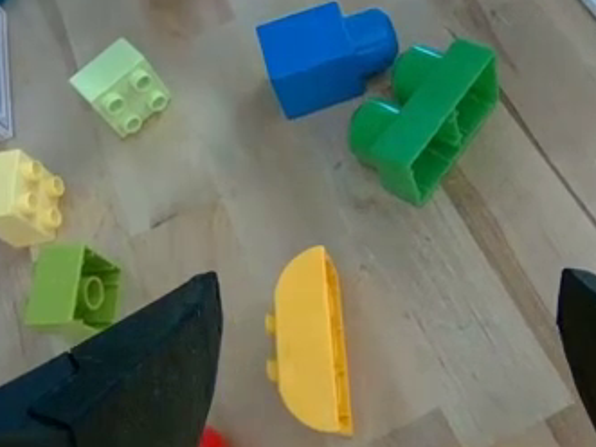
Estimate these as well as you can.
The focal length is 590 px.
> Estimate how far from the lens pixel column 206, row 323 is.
96 millimeters
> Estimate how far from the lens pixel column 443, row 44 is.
273 millimeters
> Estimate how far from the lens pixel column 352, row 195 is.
253 millimeters
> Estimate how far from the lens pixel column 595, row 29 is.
256 millimeters
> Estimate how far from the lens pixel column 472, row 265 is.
229 millimeters
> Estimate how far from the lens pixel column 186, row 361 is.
89 millimeters
